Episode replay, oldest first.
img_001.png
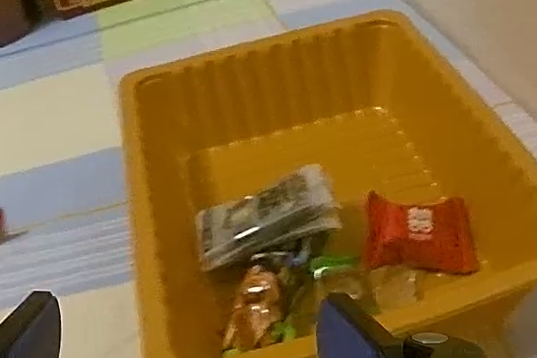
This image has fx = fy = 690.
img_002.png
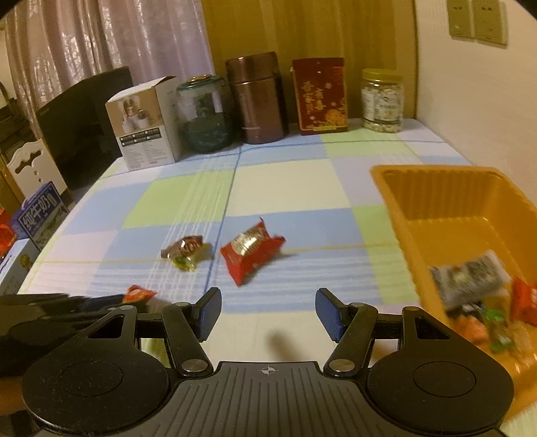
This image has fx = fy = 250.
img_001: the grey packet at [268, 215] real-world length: 0.082 meters
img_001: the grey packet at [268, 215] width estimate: 0.035 meters
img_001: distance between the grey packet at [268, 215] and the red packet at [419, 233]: 0.085 meters
